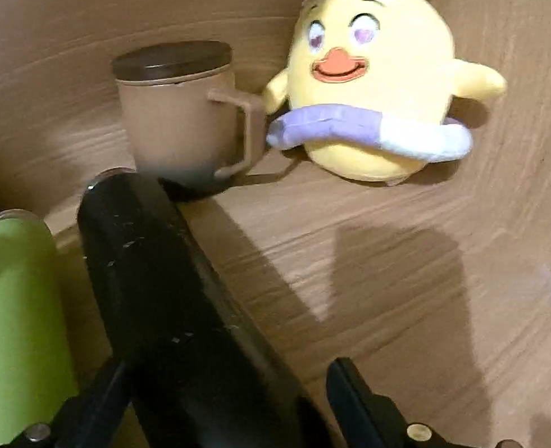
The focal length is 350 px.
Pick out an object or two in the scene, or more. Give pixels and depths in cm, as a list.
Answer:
- yellow chick plush (376, 81): 22.5 cm
- tan lidded mug (185, 120): 22.5 cm
- green bottle (11, 328): 10.9 cm
- black cup (185, 339): 10.8 cm
- wooden counter (427, 272): 22.6 cm

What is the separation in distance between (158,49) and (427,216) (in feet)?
0.841

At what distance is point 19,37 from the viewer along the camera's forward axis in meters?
0.192

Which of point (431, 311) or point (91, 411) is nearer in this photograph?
point (91, 411)

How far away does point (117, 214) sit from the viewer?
16.4cm

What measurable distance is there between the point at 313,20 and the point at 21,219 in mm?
260

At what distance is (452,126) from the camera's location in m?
0.235

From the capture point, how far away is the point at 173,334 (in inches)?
4.32

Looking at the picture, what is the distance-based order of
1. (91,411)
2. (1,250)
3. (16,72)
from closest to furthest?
(91,411) < (1,250) < (16,72)

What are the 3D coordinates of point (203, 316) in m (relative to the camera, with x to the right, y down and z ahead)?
(-0.025, 0.033, 0.117)

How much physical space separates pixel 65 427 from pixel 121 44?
289mm

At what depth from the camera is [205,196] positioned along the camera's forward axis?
27.8 cm

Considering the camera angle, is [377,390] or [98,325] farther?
[98,325]

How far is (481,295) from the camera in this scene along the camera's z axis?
0.212m

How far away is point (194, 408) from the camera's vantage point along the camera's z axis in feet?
0.294

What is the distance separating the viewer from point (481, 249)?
249 mm

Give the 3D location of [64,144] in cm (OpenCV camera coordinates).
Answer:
(-18.7, -8.0, 26.7)

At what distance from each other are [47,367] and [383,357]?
0.551 feet
